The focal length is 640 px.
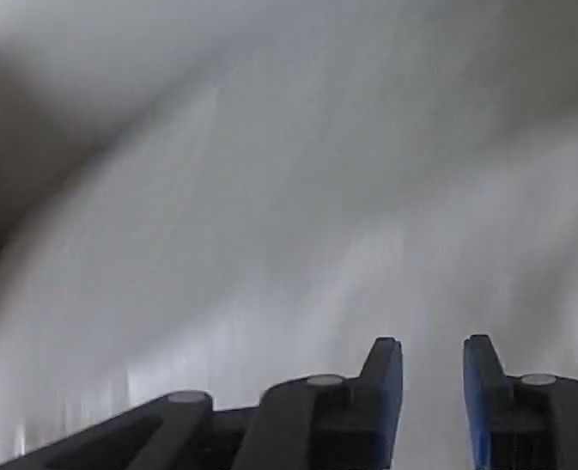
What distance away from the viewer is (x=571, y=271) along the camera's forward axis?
21.5 cm

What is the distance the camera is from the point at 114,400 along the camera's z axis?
41.3 cm

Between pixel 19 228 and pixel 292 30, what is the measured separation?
0.557m

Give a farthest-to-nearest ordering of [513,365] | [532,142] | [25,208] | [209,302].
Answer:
[25,208] → [209,302] → [532,142] → [513,365]

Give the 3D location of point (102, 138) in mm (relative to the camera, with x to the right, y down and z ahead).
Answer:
(-223, -109, 731)

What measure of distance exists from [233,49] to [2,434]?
16.62 inches

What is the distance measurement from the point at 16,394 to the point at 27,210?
38.0cm

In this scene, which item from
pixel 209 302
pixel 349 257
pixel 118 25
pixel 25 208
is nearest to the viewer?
pixel 349 257

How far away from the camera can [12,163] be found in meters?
0.844

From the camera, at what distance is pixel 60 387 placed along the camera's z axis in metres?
0.490

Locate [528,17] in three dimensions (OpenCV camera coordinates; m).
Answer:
(0.123, -0.115, 0.306)

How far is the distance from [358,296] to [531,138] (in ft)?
0.347

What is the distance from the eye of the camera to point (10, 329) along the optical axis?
0.670m

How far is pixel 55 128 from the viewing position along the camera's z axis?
760 millimetres

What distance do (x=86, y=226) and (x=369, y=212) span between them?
0.396 m

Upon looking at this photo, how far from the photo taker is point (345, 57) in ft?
1.345

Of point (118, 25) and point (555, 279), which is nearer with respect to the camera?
point (555, 279)

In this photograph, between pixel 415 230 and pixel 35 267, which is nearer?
pixel 415 230

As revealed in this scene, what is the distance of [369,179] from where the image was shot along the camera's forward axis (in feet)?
1.085

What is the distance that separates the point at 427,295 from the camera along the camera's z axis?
0.261m

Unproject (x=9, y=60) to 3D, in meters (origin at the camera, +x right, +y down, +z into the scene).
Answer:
(-0.360, -0.206, 0.729)

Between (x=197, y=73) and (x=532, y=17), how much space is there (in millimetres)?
382
